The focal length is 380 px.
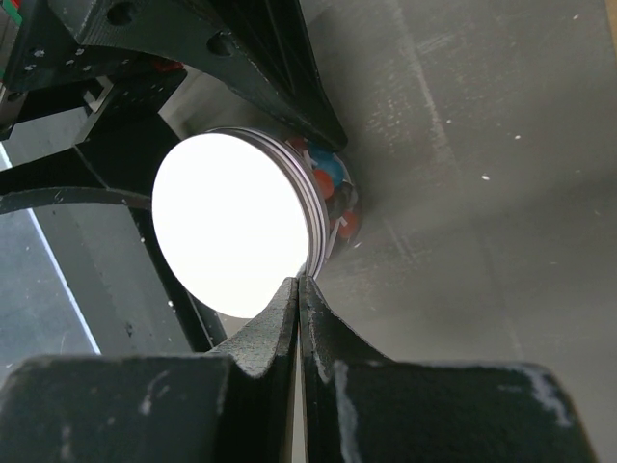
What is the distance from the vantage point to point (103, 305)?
0.325m

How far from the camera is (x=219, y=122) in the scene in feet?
0.746

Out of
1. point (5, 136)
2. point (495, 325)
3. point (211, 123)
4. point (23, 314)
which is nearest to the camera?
point (5, 136)

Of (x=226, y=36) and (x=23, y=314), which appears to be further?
(x=23, y=314)

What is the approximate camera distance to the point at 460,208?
7.01 inches

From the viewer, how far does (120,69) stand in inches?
5.82

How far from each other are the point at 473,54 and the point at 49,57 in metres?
0.158

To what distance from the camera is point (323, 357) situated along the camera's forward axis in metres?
0.075

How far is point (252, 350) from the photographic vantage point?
0.079m

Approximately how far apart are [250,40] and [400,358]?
0.580ft

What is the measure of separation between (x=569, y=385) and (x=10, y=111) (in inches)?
10.33

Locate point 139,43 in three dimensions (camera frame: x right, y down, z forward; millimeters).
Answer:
(-48, -55, 107)

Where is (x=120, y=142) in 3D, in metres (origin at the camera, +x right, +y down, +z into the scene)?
(-0.097, -0.048, 0.193)

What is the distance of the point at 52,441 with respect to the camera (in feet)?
0.096

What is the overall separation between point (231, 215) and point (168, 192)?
34 millimetres

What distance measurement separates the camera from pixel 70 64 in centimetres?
12.3

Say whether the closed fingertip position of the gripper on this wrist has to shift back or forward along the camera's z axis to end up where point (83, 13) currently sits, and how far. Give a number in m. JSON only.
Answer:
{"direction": "back", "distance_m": 0.058}

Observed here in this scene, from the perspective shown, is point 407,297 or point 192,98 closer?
point 407,297

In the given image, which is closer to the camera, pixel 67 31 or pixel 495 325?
pixel 67 31

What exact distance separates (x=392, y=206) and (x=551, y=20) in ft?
0.322

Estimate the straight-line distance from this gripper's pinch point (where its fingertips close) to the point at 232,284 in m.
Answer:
0.032

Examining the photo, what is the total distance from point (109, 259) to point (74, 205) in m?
0.053

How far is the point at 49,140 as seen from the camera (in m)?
0.302

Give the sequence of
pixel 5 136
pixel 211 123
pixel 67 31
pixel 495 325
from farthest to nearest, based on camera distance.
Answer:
pixel 211 123 > pixel 495 325 > pixel 5 136 > pixel 67 31

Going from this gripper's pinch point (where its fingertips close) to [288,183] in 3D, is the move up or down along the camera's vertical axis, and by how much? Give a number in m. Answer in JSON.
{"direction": "up", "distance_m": 0.039}

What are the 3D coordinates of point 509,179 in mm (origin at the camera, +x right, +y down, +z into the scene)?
(89, -24, 166)

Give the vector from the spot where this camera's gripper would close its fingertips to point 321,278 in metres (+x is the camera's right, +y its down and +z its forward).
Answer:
(0.011, 0.006, 0.075)
